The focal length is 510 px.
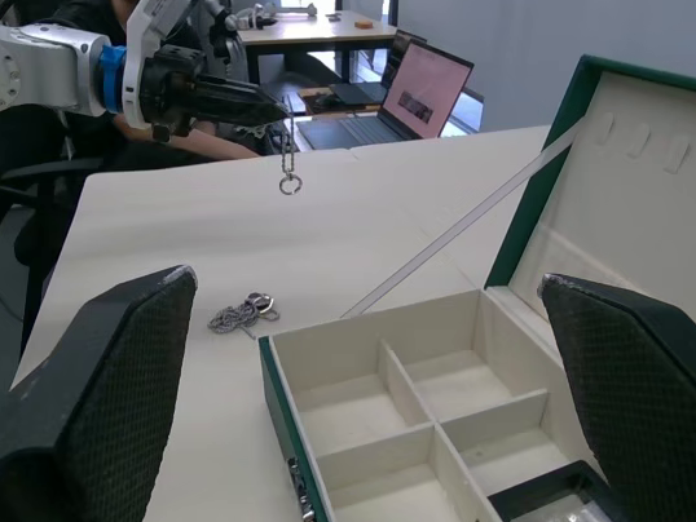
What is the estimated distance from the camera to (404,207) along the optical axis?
61.8cm

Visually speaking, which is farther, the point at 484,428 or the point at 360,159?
the point at 360,159

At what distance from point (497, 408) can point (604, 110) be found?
7.79 inches

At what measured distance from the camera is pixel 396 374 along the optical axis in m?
0.338

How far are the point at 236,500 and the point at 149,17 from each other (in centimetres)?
32.8

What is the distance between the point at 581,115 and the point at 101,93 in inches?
13.80

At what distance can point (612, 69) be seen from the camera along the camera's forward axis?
0.311 meters

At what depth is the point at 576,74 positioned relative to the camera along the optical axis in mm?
324

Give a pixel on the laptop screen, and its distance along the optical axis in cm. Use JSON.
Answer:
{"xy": [418, 91], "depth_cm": 119.0}

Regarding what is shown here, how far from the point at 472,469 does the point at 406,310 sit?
108mm

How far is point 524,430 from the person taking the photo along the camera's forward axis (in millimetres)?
326

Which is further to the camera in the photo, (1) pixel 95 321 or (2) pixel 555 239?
(2) pixel 555 239

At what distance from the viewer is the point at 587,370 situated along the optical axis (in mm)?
89

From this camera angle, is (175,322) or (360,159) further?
(360,159)

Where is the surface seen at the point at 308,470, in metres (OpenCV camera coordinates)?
(-0.019, 0.102, 0.247)

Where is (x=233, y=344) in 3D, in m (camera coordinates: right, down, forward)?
(-0.093, 0.068, 0.408)

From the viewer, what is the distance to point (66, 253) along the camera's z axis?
520 mm

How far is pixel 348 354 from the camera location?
1.164 ft
